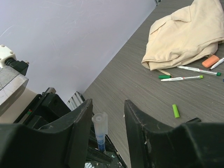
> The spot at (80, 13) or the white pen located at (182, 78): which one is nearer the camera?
The white pen located at (182, 78).
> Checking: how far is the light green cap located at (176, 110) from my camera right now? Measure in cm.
Around 40.3 cm.
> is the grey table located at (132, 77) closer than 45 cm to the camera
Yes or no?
No.
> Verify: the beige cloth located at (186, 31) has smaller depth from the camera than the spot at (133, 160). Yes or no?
No.
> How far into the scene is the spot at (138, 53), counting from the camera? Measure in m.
Around 0.654 m.
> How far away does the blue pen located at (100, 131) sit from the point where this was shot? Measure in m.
Around 0.143 m.
